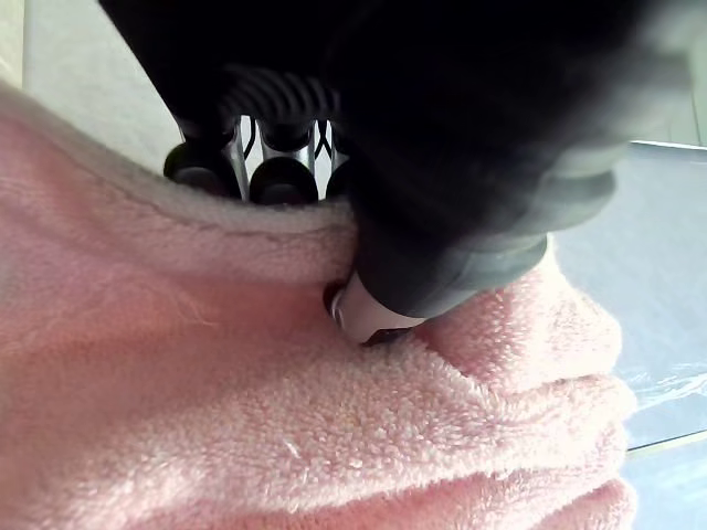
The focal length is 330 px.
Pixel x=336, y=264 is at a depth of 11.0 cm.
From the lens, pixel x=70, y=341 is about 12.0 cm away.
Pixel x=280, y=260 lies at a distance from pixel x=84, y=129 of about 10.1 cm.
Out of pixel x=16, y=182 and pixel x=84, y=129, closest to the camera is pixel x=16, y=182.
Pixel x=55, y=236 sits 12.2 cm from the camera.
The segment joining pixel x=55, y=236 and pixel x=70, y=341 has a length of 3.9 cm.
